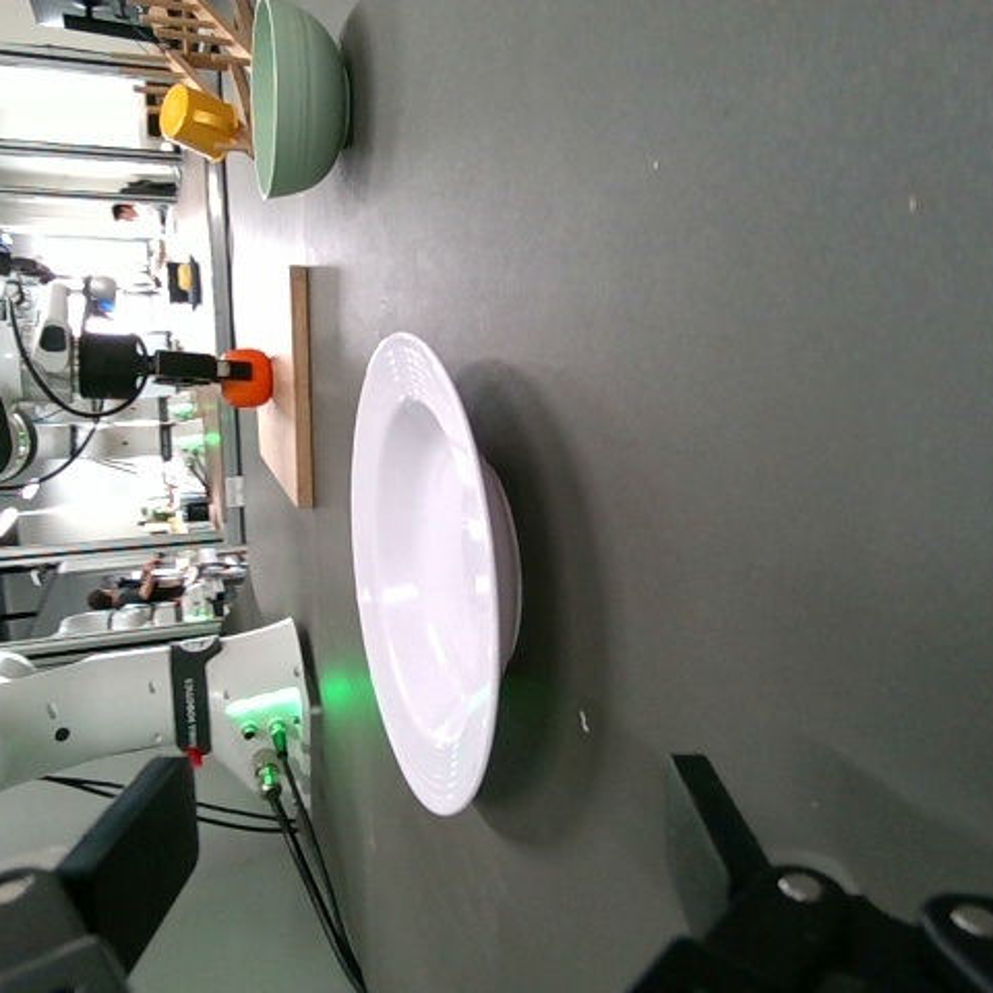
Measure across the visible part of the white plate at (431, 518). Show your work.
Actual size ~ 19.2 cm
Edges: (419, 340), (455, 811)
Size in the image = sqrt((455 - 419)**2 + (811 - 340)**2) = 472 px
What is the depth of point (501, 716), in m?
0.365
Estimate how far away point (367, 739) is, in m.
0.630
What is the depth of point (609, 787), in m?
0.278
